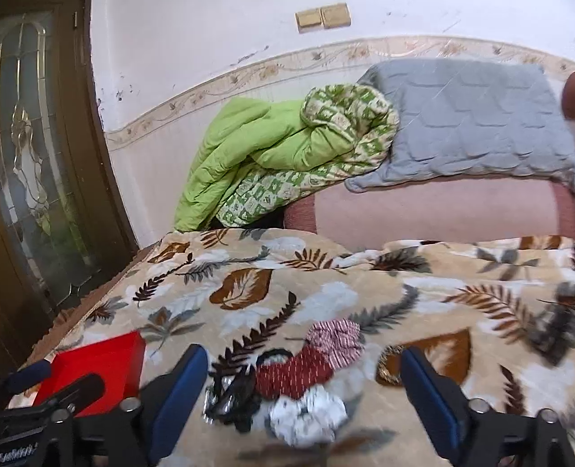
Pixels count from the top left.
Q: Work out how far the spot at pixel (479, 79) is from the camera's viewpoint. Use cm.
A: 51 cm
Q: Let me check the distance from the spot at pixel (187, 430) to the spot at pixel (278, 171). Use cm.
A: 62 cm
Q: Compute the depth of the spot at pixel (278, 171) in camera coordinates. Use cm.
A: 72 cm
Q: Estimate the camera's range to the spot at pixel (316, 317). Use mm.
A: 445 mm
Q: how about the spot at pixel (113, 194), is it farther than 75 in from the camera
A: No
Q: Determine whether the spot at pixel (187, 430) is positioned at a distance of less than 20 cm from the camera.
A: No
